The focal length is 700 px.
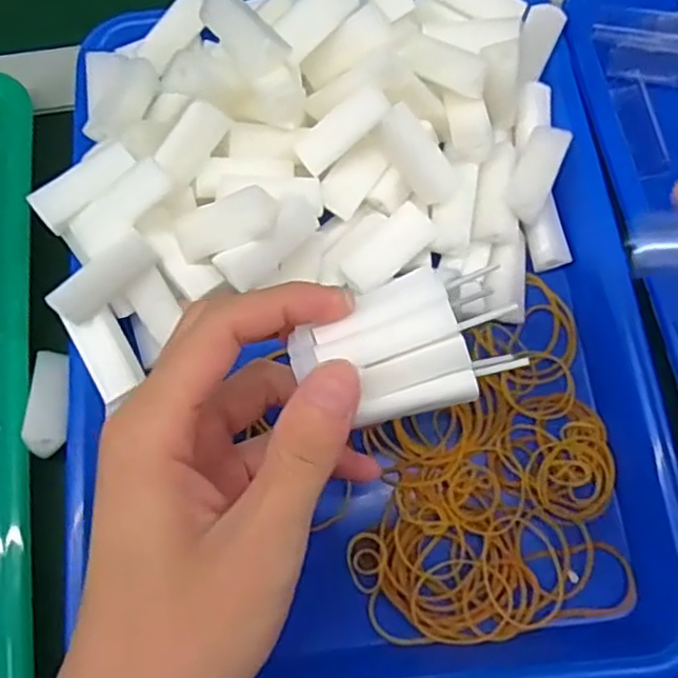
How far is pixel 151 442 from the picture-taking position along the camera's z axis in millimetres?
203

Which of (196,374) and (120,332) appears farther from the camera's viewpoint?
(120,332)

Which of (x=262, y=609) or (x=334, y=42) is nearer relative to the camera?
(x=262, y=609)

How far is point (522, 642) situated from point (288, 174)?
0.219 meters

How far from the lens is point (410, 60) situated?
315mm

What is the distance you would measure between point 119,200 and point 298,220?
0.073 meters

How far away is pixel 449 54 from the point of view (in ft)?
1.013

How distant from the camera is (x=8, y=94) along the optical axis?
1.125 ft

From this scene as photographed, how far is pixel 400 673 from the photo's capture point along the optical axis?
28.5 centimetres

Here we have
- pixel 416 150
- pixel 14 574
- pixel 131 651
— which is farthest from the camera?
pixel 416 150

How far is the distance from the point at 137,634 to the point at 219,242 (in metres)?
0.150

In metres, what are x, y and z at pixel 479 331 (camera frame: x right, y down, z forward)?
(0.065, -0.004, 0.330)

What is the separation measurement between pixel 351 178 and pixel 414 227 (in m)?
0.037

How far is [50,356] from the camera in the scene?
316mm

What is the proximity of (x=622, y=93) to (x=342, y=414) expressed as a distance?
0.256 meters

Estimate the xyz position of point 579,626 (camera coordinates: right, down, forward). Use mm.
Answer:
(95, 114, 292)

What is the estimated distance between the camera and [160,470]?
0.203m

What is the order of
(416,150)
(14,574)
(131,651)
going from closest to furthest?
1. (131,651)
2. (14,574)
3. (416,150)

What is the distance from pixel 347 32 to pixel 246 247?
0.389 feet

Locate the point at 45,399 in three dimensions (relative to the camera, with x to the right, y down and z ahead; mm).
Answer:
(-128, 26, 303)

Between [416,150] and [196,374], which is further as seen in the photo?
[416,150]

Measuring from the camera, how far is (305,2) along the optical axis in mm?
309

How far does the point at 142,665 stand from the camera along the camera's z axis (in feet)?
0.650
